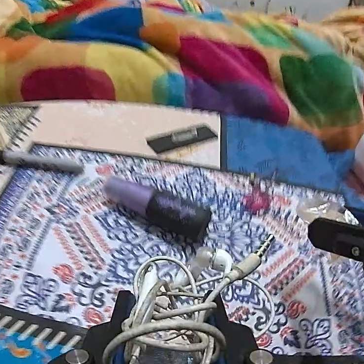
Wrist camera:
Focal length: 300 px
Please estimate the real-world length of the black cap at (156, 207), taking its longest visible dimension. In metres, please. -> About 0.047 metres, I think.
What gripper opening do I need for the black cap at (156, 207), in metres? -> Maybe 0.025 metres.
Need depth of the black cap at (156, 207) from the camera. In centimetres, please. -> Its depth is about 21.9 centimetres.
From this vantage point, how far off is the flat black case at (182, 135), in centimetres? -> The depth is 31.1 centimetres.
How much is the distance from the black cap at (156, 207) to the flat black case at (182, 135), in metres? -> The distance is about 0.125 metres.
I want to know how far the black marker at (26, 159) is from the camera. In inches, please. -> It's about 10.1 inches away.
